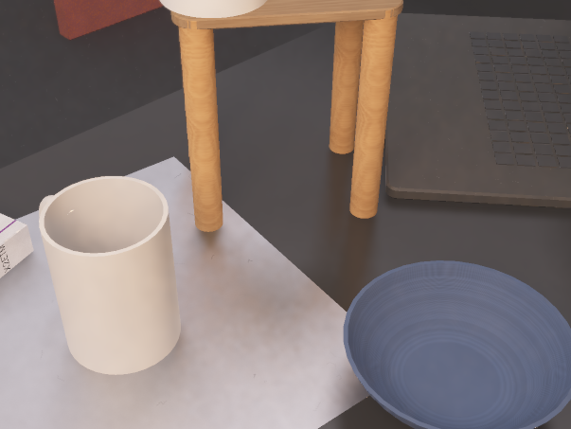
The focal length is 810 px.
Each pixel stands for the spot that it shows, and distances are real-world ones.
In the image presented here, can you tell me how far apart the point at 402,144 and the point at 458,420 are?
30.8cm

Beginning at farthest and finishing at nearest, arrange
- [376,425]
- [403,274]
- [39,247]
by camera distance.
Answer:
[39,247] → [403,274] → [376,425]

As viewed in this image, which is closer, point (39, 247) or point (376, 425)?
point (376, 425)

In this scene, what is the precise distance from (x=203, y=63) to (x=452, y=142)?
0.940 ft

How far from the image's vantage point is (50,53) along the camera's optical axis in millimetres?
2796

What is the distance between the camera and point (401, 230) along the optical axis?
2.229 ft

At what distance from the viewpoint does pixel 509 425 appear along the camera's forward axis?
509 mm

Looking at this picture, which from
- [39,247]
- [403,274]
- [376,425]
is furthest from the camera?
[39,247]

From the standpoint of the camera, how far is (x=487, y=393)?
21.33 inches

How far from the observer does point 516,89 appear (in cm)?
83.7

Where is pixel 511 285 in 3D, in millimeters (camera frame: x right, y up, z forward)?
(160, -50, 572)

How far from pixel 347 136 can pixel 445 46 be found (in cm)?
23.0

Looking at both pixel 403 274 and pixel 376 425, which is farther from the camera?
pixel 403 274

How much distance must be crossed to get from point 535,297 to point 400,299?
0.307 feet

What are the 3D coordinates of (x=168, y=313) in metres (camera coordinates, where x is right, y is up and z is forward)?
(-0.080, -0.068, 0.552)

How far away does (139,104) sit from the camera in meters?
2.54

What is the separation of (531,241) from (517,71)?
0.870 feet

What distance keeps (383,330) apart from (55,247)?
23.1 cm

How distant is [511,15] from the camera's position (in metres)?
1.00

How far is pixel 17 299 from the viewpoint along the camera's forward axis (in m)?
0.61

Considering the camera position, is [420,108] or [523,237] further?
[420,108]

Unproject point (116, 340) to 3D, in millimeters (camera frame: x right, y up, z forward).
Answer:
(-112, -84, 535)

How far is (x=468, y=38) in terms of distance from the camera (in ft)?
3.04
